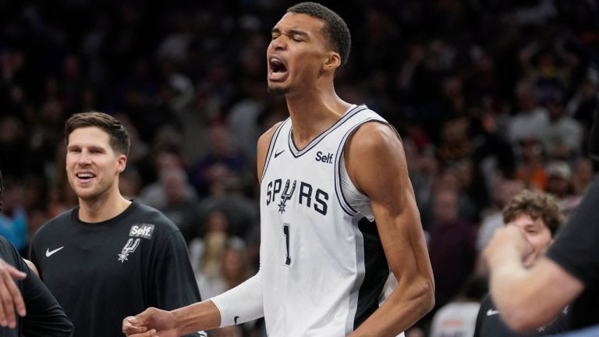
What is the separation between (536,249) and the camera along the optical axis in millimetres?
11242

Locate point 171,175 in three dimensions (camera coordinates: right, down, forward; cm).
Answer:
(-143, 7, 2312)

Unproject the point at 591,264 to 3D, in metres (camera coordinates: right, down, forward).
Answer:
(0.82, 0.27, 5.87)

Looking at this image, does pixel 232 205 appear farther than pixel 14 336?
Yes

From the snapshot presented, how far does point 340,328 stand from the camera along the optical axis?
9.16 meters

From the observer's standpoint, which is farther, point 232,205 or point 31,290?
point 232,205

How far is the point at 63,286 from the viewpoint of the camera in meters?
11.4

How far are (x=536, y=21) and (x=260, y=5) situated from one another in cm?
527

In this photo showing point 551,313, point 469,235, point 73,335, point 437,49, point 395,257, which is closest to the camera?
point 551,313

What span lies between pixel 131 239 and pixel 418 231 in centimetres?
296

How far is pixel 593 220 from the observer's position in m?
5.89

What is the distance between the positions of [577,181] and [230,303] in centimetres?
1205

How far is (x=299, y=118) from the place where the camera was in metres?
9.92

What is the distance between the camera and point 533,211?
1168cm

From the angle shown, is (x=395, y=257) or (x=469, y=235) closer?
(x=395, y=257)

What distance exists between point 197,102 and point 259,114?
5.05 feet

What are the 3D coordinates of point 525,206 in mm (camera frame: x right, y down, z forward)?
(1279, 214, 11781)

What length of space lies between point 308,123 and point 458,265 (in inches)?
435

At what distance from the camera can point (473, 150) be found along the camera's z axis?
78.9 feet

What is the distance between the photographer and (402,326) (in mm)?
8852

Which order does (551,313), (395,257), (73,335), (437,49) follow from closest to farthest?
(551,313) → (395,257) → (73,335) → (437,49)

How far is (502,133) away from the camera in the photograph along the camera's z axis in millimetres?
25437

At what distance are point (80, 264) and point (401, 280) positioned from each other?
3.05 metres
